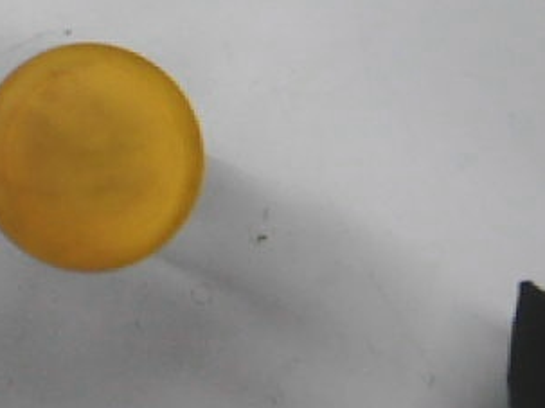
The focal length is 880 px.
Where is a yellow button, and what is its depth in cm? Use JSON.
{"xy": [89, 142], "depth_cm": 14.7}
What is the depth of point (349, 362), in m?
0.23
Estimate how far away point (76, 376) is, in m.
0.22
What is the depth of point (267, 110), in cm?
23.0
